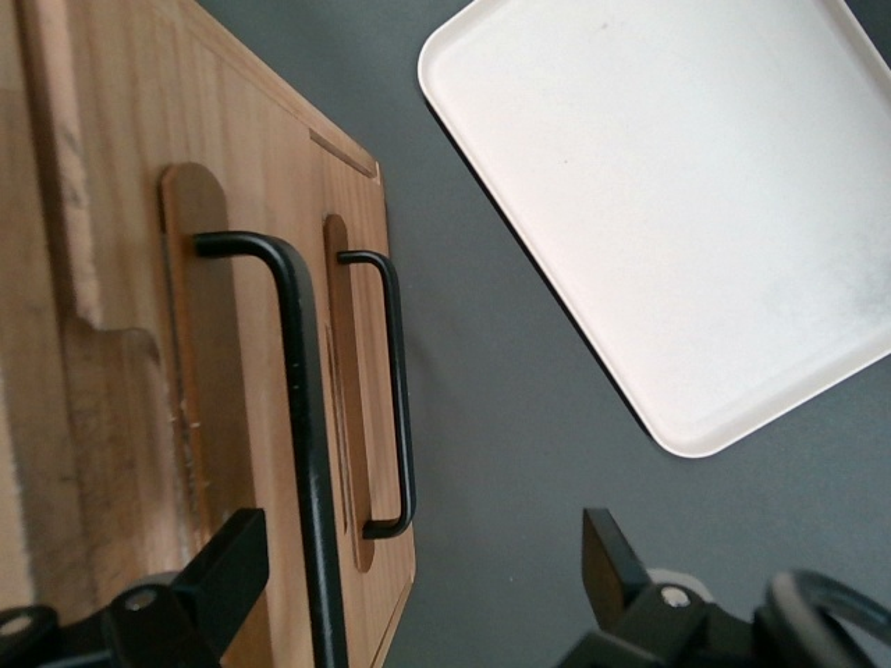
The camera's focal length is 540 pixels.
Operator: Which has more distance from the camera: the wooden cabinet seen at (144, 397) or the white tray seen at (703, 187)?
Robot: the white tray
